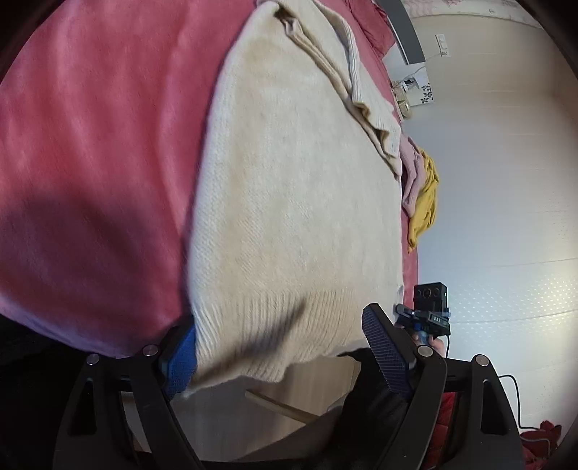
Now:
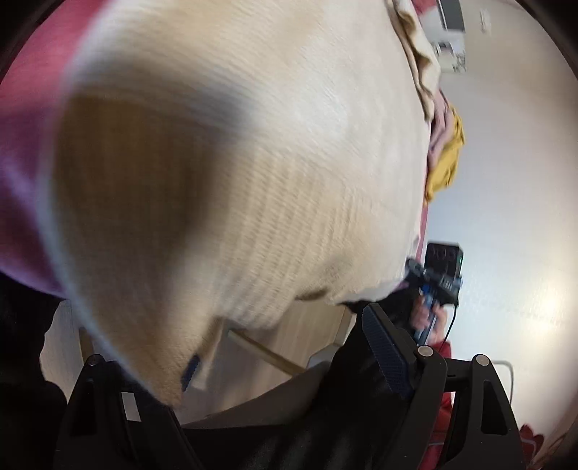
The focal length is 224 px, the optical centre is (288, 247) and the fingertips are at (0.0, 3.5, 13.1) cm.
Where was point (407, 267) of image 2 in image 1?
[396, 313]
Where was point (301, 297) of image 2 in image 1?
[300, 356]
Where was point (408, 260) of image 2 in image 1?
[395, 307]
